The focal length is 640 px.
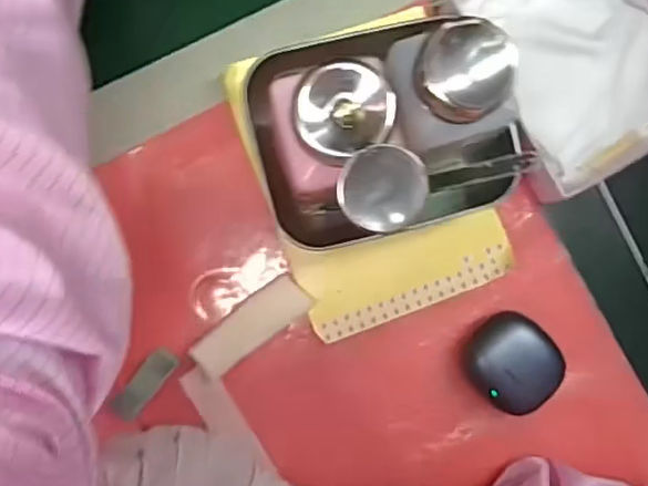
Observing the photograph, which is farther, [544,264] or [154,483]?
[544,264]

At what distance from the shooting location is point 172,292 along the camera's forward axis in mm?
367

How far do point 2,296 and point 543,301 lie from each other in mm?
286

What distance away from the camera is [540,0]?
0.358 metres

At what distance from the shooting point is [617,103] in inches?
13.98

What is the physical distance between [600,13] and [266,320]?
26.1cm

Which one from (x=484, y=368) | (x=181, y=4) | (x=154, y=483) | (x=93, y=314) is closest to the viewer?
(x=93, y=314)

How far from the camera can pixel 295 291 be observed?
0.368 meters

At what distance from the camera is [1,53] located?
22.8 centimetres

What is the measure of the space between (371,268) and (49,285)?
0.646 ft

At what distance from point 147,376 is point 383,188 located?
18.6 centimetres

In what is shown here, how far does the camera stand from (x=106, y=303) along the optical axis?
24.7 cm

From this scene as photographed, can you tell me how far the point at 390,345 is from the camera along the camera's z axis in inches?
14.59

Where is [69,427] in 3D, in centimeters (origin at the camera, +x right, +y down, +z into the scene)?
(-8.2, 6.0, 21.7)

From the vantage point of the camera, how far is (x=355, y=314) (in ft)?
1.205

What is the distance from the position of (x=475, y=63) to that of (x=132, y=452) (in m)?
0.252

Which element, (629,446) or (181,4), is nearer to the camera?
(629,446)

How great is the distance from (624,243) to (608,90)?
9.9cm

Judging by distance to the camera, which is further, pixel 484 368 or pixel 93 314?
pixel 484 368

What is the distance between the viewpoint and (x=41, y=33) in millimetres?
245

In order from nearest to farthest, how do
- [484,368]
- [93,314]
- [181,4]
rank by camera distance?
[93,314]
[484,368]
[181,4]

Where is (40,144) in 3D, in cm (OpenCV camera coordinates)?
(-9.5, -3.3, 23.0)

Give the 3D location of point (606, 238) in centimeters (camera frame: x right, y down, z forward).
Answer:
(18.3, -0.3, 39.4)
